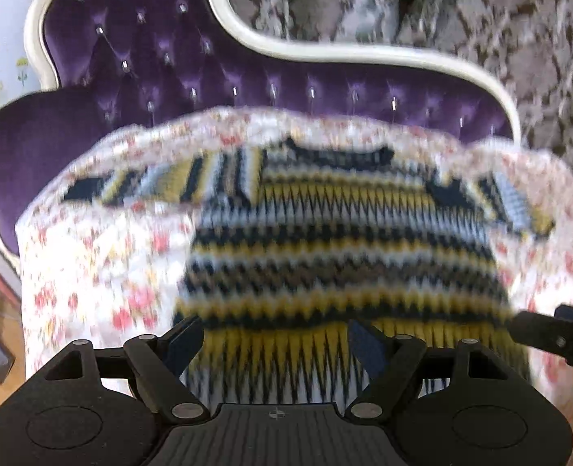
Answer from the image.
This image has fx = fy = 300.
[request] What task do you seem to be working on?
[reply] I seem to be handling a garment laid out flat, perhaps to fold it.
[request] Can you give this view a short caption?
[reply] Striped sweater spread out flat
[request] How far is the point at (240, 76) from me, looking through this camera (inches)?
[reply] 24.9 inches from the camera.
[request] Say whether the purple sofa near (198, 82) is located less than 40 inches from the camera that shot this. (yes/no)
[reply] yes
[request] What's the distance between the sweater near (341, 241) and the point at (240, 76) (inches)?
[reply] Best guess: 19.9 inches.
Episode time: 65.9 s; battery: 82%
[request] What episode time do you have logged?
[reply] 65.9 s
[request] Is the sweater near (341, 241) less than 30 inches away from where the picture was taken? (yes/no)
[reply] yes
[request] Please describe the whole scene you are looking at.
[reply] A long-sleeved knitted sweater with dark, grey and mustard stripes lies spread out on a floral-patterned cloth. Behind it is a purple tufted backrest with a pale, curved frame. Black gripper parts show along the bottom and right edges of the view.
